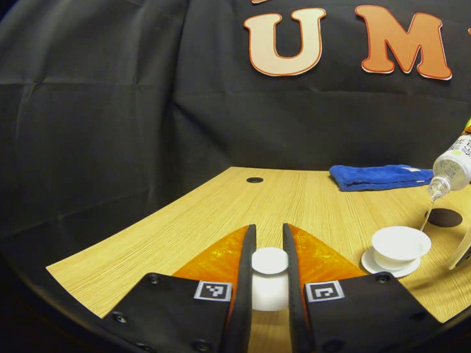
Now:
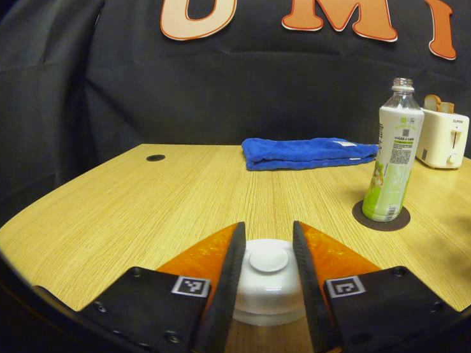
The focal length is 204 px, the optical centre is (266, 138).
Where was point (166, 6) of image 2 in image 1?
[252, 40]
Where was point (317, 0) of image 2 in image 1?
[388, 44]
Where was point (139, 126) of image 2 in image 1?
[228, 150]
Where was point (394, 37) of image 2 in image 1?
[449, 76]
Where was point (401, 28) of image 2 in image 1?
[454, 66]
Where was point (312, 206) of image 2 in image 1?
[398, 216]
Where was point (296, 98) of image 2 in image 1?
[374, 131]
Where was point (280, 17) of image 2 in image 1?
[359, 60]
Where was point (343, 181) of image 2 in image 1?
[416, 199]
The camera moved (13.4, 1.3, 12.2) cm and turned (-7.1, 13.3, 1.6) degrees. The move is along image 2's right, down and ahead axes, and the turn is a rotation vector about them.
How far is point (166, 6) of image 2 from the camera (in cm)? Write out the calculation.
Match in image 1: (252, 40)
Lens distortion: too large to triangulate
Depth ≈ 52.7 cm
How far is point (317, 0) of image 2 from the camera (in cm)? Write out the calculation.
Match in image 1: (388, 44)
Lens distortion: too large to triangulate
Depth ≈ 48.1 cm
